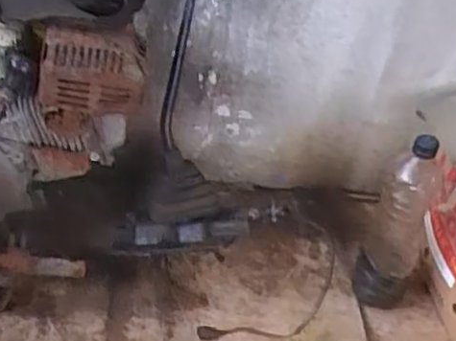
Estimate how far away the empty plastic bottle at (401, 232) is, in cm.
103.3
